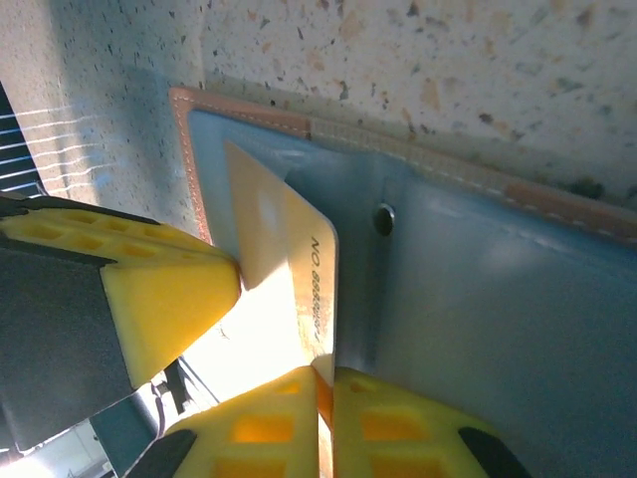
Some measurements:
further back: the point at (323, 371) or the point at (253, 290) = The point at (253, 290)
closer: the point at (47, 172) or the point at (386, 227) = The point at (386, 227)
front-most of the point at (447, 53), the point at (259, 149) = The point at (447, 53)
